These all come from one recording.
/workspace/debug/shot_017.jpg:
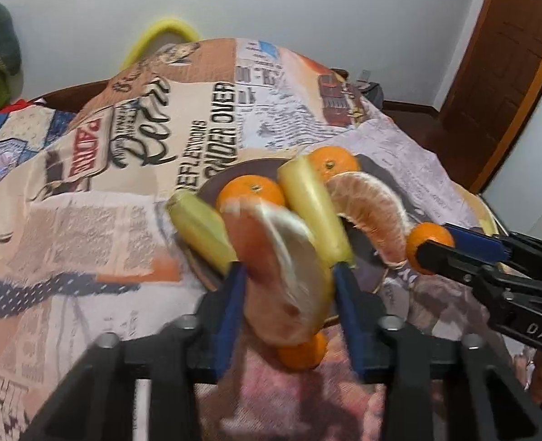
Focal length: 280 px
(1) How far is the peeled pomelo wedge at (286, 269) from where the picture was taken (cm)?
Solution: 11.2
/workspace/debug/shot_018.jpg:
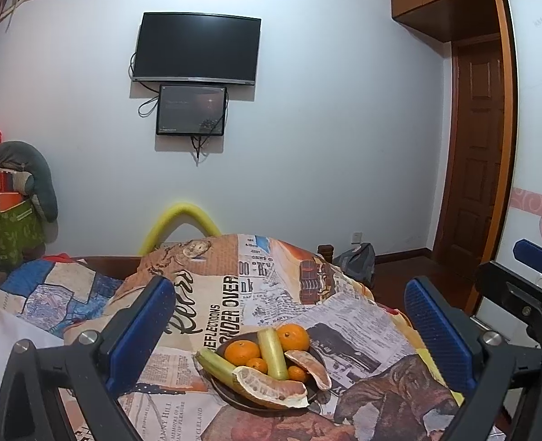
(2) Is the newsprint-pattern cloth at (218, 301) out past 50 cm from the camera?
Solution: Yes.
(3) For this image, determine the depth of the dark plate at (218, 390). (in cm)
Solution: 37.2
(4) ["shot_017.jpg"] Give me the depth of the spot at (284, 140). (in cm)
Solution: 39.8
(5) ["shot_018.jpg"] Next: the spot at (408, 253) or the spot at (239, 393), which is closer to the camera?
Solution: spot at (239, 393)
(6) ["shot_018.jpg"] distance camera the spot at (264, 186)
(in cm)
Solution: 177.4
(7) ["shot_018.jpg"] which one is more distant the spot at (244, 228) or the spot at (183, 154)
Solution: spot at (244, 228)
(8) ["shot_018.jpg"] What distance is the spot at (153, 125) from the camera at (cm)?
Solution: 147.2
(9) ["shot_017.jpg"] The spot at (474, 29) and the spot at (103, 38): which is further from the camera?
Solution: spot at (474, 29)
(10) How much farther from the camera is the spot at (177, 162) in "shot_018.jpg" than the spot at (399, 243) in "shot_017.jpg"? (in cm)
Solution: 135.0
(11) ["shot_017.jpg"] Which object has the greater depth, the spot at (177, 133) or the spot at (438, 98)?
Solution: spot at (438, 98)
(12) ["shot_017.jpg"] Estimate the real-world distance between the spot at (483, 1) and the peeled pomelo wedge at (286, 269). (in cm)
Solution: 250.1
